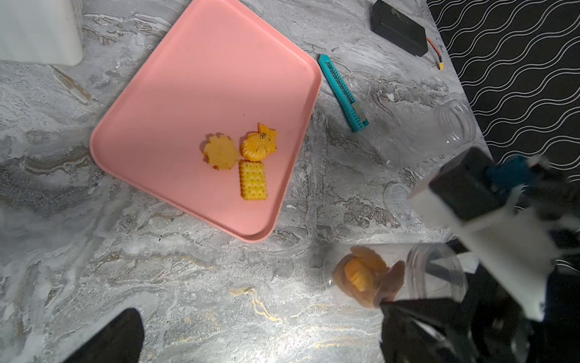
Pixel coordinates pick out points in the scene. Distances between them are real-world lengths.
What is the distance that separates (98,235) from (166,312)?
97 millimetres

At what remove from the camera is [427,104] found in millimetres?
587

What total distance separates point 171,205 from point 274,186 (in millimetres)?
131

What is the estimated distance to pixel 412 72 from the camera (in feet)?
1.951

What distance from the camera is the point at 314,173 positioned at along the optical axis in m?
0.374

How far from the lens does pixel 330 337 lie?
1.037ft

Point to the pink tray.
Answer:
[183,69]

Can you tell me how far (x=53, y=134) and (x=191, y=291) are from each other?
0.664 feet

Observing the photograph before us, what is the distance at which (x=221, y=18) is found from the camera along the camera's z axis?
367 mm

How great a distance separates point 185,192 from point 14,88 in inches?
7.40

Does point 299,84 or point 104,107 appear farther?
point 299,84

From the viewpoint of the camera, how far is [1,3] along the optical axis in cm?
16.4

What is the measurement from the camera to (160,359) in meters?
0.223

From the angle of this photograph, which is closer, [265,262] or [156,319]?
[156,319]

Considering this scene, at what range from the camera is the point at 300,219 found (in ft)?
1.117

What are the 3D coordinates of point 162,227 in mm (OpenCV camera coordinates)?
(-137, 45, 253)

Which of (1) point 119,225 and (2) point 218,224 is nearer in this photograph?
(1) point 119,225

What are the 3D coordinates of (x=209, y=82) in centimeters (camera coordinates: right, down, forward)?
(-10.9, -12.4, 32.6)
